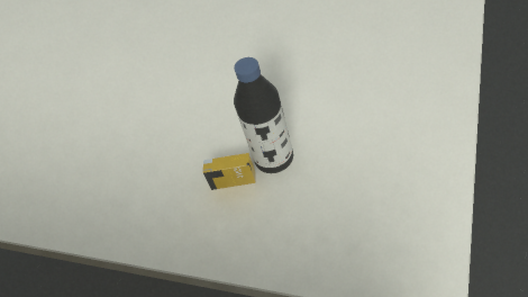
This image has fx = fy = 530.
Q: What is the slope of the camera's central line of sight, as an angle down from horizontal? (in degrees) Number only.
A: 52
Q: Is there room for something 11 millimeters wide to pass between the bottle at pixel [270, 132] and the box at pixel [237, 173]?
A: no
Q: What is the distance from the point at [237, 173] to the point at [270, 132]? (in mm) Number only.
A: 85
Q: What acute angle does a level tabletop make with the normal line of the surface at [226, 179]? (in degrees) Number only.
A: 0
